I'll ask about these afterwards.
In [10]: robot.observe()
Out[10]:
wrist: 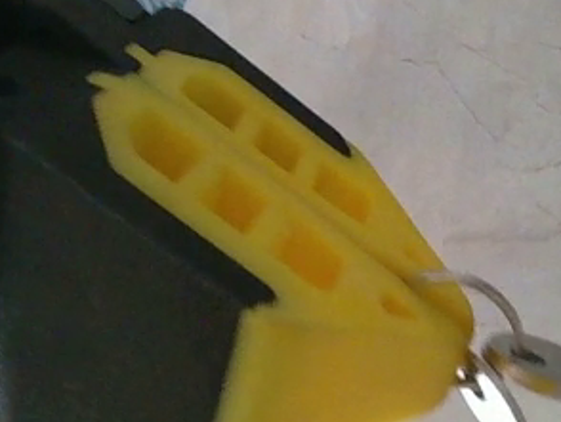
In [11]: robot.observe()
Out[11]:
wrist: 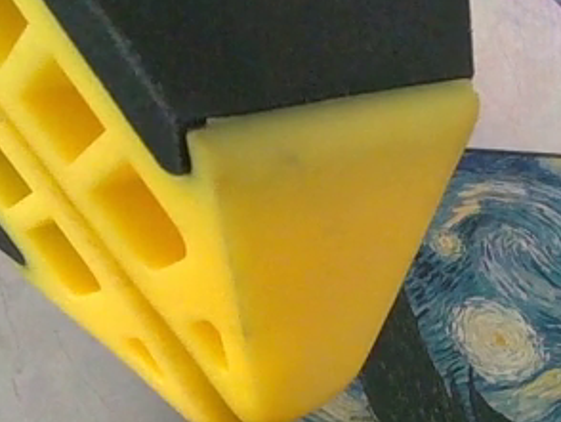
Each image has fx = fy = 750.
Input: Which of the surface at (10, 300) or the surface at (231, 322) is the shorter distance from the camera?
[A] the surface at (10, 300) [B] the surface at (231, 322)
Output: [B] the surface at (231, 322)
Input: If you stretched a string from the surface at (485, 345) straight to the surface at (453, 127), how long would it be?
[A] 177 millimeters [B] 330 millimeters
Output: [A] 177 millimeters
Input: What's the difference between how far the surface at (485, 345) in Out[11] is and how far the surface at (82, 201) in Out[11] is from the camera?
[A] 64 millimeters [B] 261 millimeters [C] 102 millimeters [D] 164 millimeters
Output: [D] 164 millimeters
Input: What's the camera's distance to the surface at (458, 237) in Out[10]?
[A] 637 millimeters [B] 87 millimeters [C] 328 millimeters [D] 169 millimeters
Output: [C] 328 millimeters
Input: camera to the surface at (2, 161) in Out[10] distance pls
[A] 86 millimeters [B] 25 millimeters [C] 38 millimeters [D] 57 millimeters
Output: [A] 86 millimeters
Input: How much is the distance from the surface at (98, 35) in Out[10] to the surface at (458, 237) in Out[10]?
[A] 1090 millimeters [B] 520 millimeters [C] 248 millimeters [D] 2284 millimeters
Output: [C] 248 millimeters
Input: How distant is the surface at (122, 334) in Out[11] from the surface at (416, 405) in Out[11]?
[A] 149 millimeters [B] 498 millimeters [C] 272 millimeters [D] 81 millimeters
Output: [A] 149 millimeters
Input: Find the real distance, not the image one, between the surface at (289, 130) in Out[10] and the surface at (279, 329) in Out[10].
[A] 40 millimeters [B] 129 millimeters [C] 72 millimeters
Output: [A] 40 millimeters
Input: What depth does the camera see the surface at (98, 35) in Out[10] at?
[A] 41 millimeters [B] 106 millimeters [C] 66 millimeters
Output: [B] 106 millimeters
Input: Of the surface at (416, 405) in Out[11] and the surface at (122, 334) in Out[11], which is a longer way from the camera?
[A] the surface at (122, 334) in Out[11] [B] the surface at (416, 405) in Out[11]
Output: [B] the surface at (416, 405) in Out[11]
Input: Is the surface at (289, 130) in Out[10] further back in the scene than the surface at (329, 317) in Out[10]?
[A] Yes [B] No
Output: [A] Yes
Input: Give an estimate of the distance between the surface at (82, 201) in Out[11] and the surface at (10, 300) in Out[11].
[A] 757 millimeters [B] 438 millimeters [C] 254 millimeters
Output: [C] 254 millimeters
